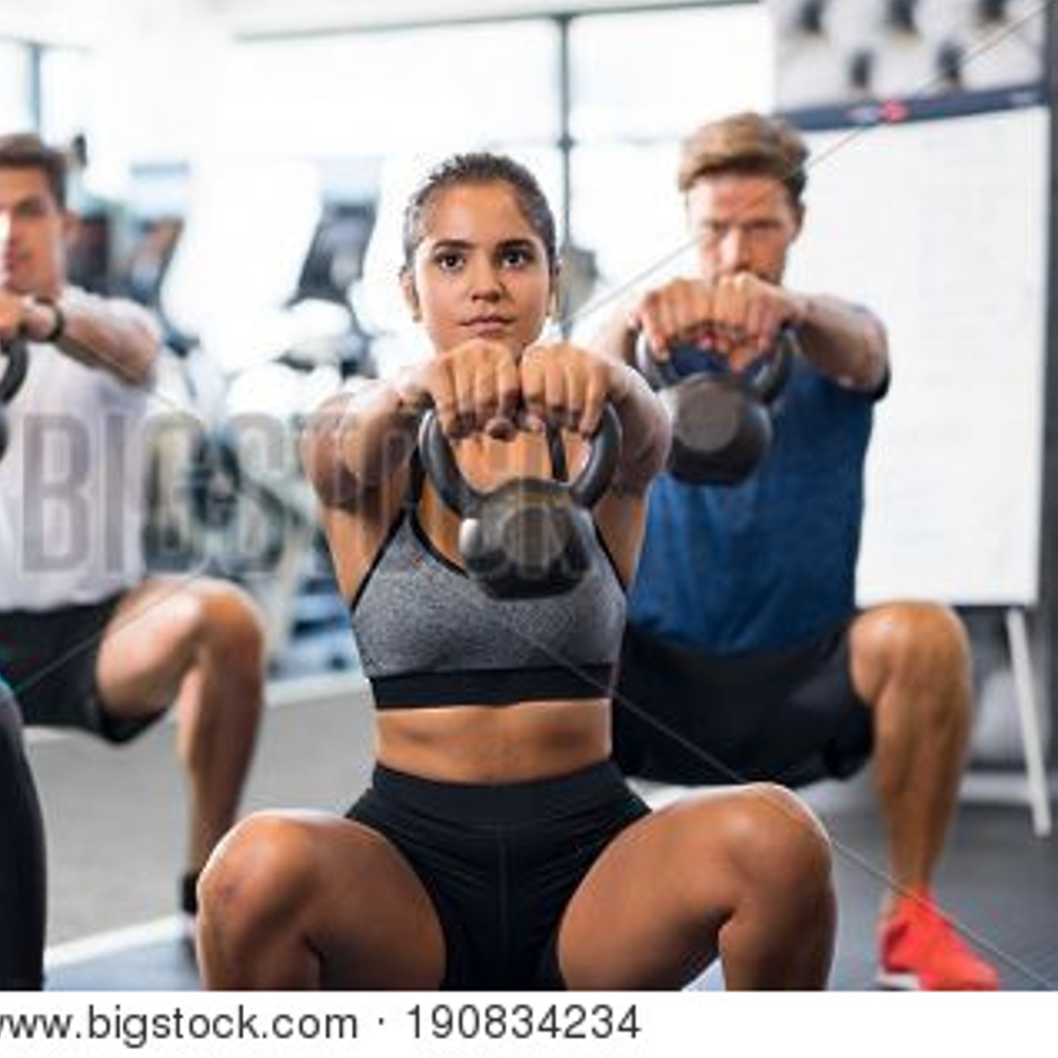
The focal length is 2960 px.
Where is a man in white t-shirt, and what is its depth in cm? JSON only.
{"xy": [74, 553], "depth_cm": 429.7}
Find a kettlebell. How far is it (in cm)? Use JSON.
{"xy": [527, 514], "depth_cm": 297.0}
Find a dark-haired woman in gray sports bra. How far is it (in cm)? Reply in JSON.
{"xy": [500, 693], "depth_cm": 333.9}
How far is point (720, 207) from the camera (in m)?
3.774
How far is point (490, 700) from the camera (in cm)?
334.3
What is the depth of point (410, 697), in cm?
337.2
